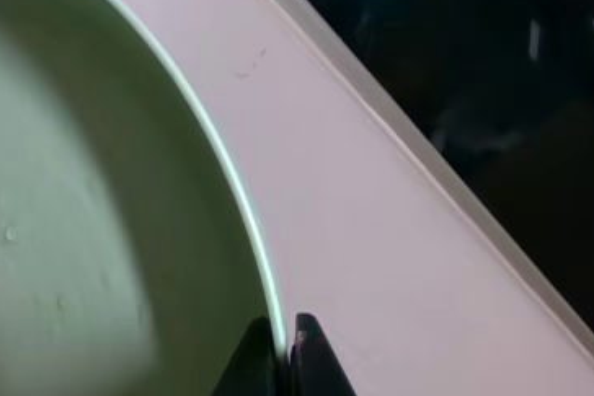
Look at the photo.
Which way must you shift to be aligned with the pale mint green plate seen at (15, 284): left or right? left
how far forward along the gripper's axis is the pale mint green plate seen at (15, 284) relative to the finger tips 3.9 cm
